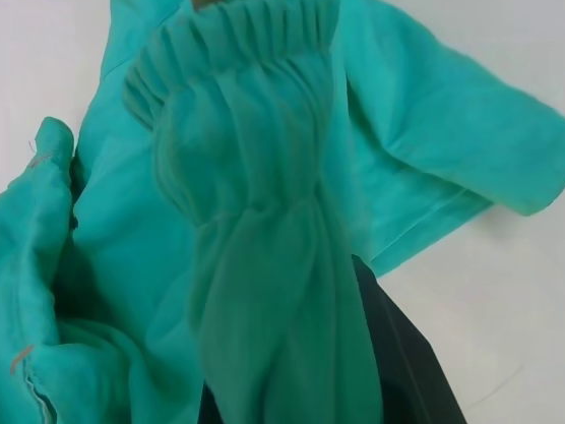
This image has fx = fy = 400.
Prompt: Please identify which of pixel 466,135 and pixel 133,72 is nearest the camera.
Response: pixel 133,72

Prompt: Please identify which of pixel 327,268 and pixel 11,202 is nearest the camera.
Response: pixel 327,268

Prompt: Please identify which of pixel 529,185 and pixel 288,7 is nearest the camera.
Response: pixel 288,7

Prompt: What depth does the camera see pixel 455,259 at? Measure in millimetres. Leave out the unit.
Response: 178

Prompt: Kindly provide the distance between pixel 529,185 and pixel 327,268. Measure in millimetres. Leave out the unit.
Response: 120

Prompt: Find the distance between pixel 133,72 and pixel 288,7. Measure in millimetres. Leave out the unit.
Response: 28

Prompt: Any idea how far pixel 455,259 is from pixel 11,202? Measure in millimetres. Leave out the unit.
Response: 196

